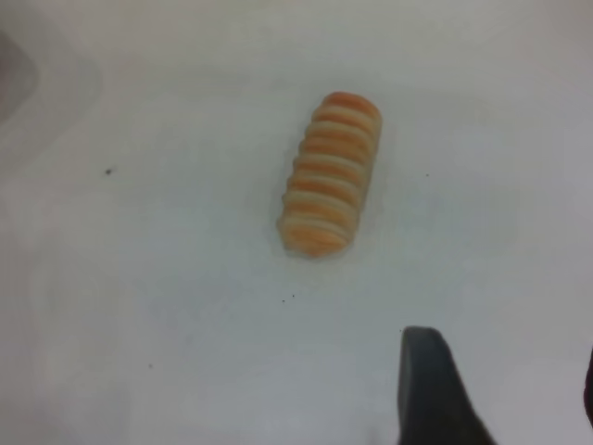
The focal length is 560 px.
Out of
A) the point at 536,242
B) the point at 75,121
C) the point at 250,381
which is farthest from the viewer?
the point at 75,121

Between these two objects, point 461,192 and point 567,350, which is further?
point 461,192

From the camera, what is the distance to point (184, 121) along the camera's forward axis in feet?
1.669

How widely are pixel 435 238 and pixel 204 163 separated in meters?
0.207

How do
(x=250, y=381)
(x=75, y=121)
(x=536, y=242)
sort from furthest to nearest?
(x=75, y=121)
(x=536, y=242)
(x=250, y=381)

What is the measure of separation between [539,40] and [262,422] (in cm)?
42.5

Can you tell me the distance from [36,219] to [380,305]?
0.293 m

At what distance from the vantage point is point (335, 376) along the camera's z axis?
1.389 feet

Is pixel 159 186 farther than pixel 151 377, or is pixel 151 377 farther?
pixel 159 186

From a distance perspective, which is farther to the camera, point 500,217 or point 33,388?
point 500,217

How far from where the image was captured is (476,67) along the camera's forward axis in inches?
20.67

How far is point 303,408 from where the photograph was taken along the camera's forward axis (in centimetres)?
41.5

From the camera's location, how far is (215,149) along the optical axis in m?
0.498

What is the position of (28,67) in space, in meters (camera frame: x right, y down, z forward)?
(-0.246, -0.150, 0.532)

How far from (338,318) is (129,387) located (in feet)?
0.544

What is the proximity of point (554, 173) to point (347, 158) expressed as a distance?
182mm

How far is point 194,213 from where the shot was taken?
475mm

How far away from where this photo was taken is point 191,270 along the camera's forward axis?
0.457m

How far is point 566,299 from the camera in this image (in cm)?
44.3

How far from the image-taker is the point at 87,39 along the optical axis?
543 mm

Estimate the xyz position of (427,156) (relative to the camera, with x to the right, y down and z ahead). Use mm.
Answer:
(118, -62, 492)

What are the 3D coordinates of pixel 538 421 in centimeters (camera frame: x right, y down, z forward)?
(17.8, 14.0, 41.0)

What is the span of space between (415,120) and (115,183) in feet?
0.883
